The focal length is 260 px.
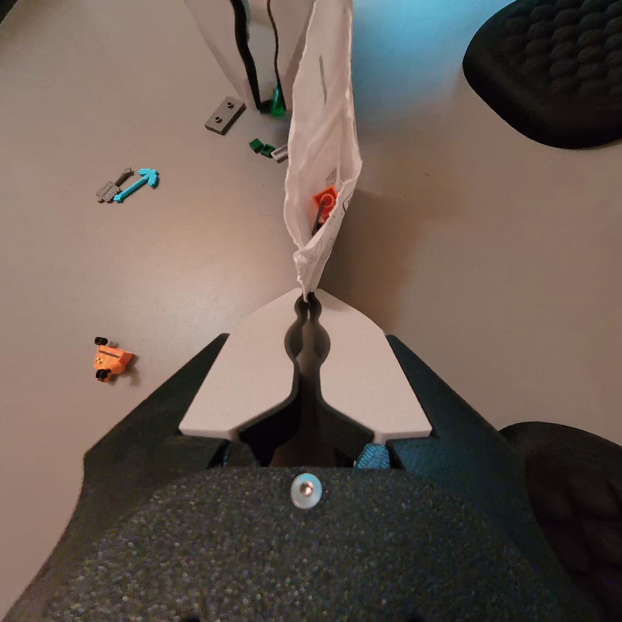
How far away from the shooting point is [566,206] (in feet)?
0.526

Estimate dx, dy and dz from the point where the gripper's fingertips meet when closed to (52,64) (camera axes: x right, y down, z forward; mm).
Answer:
(-231, -212, 91)

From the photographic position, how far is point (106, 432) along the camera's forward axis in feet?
0.467

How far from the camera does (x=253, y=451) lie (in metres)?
0.068

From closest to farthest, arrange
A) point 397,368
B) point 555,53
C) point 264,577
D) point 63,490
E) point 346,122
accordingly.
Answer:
point 264,577, point 397,368, point 346,122, point 63,490, point 555,53

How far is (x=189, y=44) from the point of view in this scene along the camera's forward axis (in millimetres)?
229

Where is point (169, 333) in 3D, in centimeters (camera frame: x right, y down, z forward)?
(-8.5, 1.3, 15.6)

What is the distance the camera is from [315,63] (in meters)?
0.086

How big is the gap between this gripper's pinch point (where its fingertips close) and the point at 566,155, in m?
0.193

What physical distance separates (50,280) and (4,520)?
13.4cm

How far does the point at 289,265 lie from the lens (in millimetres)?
163

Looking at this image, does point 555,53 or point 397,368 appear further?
point 555,53

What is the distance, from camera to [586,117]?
15.9 cm

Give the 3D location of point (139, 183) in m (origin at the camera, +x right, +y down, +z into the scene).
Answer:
(-0.123, -0.091, 0.187)

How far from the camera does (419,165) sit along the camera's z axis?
17.7 cm

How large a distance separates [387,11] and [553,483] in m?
0.346

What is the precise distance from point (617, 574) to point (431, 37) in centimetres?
33.7

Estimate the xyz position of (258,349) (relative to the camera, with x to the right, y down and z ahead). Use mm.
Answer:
(-18, 13, 88)

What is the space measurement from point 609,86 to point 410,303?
0.180 m

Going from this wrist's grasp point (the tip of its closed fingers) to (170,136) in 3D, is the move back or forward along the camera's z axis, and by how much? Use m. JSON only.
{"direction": "forward", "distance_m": 0.057}

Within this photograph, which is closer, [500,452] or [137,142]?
[500,452]

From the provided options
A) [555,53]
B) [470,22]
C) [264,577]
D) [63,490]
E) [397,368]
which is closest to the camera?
[264,577]

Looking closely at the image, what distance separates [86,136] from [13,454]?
22.6 cm

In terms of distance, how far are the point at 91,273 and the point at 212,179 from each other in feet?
0.336

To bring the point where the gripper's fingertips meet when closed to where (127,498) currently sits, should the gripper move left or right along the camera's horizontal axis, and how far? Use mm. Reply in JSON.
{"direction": "left", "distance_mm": 35}

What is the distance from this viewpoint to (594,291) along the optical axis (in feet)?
0.475

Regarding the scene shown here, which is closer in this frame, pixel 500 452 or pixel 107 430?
pixel 500 452
